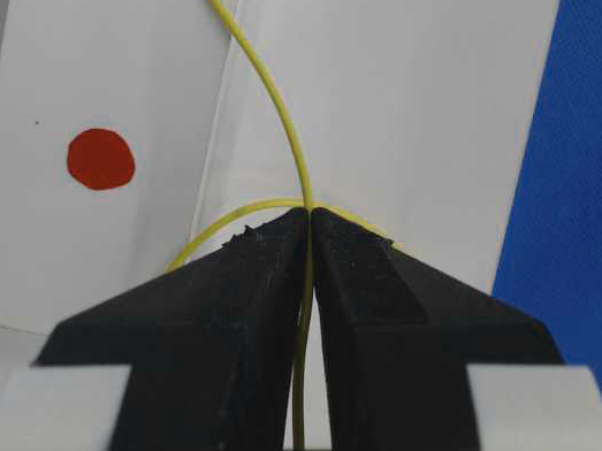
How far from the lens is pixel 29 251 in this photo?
18.3 centimetres

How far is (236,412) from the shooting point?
0.238 feet

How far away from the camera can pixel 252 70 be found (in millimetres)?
199

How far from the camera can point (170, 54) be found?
0.581 feet

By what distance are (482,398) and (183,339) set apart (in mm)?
30

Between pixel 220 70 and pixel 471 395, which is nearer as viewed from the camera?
pixel 471 395

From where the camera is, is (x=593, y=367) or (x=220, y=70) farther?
(x=593, y=367)

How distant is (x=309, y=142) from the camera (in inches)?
8.00

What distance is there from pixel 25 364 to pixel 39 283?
0.107ft

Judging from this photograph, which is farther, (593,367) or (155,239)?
(593,367)

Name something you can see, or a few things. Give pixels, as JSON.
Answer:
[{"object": "solder", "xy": [275, 102]}]

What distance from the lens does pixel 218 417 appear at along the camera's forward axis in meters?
0.065

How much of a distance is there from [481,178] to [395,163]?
2.6cm

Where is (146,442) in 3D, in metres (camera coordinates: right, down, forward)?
(-0.013, 0.018, 0.062)

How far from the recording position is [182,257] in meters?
0.187

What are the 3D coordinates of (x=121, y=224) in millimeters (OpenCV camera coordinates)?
(-45, 0, 183)

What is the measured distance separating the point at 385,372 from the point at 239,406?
15mm

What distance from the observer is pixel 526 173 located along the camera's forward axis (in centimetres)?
21.3
